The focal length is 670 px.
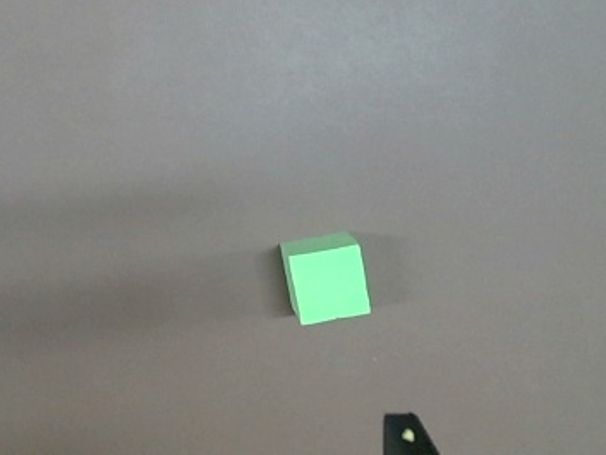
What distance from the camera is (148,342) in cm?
60.7

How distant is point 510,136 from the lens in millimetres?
610

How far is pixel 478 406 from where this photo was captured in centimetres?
65.3

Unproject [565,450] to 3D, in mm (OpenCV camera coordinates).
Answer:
(246, 210, 670)

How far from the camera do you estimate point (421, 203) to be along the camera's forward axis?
0.612m

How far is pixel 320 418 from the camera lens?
25.13 inches

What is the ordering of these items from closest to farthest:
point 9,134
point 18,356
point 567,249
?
point 9,134 < point 18,356 < point 567,249

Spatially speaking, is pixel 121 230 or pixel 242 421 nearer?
pixel 121 230

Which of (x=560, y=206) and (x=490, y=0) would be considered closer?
(x=490, y=0)

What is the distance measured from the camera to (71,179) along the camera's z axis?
0.573m

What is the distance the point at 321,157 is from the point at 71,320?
272 mm

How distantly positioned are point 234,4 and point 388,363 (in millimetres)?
354

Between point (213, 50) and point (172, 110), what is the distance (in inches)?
2.51

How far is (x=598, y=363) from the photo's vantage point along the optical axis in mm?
658

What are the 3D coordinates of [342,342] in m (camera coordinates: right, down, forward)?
(0.034, 0.105, 0.627)

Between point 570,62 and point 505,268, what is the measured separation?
193mm

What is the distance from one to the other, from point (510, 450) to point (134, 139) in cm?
45.7

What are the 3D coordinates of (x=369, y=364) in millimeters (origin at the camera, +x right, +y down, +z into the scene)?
(60, 126, 634)

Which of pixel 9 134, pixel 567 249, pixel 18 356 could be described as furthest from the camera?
pixel 567 249

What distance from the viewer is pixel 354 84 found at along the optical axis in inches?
23.09

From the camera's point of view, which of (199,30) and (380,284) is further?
(380,284)

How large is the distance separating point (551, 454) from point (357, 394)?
196 millimetres

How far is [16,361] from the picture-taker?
59.6 centimetres
